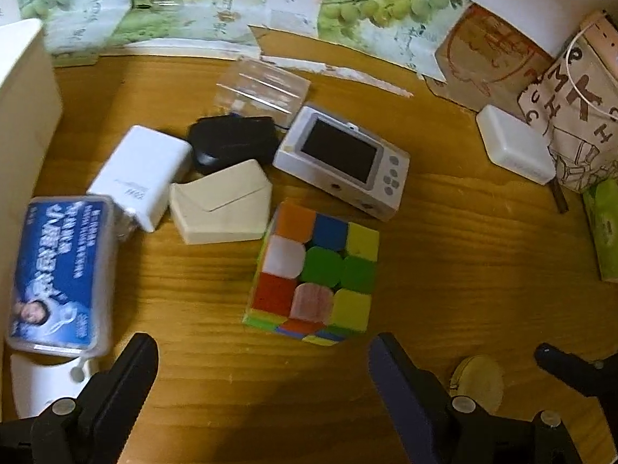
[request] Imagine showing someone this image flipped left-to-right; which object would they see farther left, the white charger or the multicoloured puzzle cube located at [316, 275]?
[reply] The multicoloured puzzle cube.
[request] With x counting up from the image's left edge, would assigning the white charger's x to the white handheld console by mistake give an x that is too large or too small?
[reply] Too small.
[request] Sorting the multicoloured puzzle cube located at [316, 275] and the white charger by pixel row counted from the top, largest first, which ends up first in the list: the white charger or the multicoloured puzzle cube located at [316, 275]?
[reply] The multicoloured puzzle cube.
